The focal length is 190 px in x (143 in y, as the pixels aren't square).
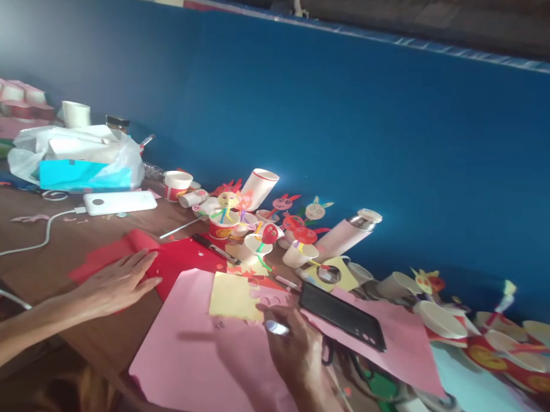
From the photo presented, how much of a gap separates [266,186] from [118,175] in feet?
1.270

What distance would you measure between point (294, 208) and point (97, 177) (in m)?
0.517

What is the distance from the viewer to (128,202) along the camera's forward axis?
15.66 inches

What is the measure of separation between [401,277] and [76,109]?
3.856 feet

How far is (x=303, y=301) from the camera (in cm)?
40.1

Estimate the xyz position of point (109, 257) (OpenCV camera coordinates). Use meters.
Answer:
(-0.303, 0.127, 0.297)

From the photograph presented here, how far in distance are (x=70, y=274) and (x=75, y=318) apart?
0.410 feet

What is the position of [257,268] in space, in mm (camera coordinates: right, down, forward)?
(-42, 193, 444)

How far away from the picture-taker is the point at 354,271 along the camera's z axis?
529 millimetres

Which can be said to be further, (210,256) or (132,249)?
(210,256)

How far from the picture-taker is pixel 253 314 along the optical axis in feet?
1.130

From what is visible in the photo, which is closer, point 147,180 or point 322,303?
point 322,303

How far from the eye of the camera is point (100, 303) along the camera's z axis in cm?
19.7

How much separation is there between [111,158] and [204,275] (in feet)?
1.572

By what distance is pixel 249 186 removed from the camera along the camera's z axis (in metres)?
0.493

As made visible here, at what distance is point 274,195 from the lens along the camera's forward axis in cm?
55.8

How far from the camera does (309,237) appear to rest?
45.7 cm

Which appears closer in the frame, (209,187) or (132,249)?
(132,249)

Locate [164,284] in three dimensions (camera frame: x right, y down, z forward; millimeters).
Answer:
(-196, 186, 308)

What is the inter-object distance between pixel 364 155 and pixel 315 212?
0.246 meters

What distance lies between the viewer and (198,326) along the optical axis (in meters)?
0.278
